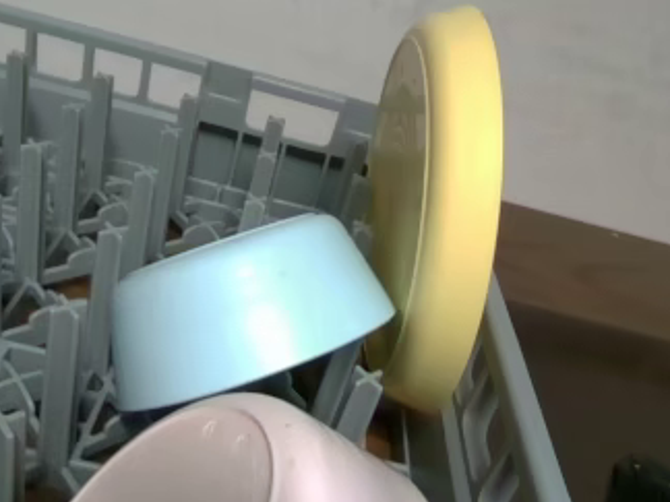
What depth does the camera see the surface at x=156, y=251 at?
A: 73.4 in
B: 33.6 in
C: 15.4 in
D: 7.0 in
Answer: C: 15.4 in
Estimate depth: the surface at x=106, y=162.
A: 32.2 in
B: 18.3 in
C: 10.4 in
D: 5.9 in
Answer: B: 18.3 in
Tell me the distance between the camera and the surface at x=185, y=432.
A: 1.8 in
B: 3.5 in
C: 7.0 in
Answer: C: 7.0 in
Is the surface at x=414, y=230 more in the foreground than the surface at x=40, y=93?
A: No
B: Yes
Answer: B: Yes
I want to know how far the surface at x=209, y=490 is from the camera.
A: 6.2 in
B: 10.1 in
Answer: A: 6.2 in
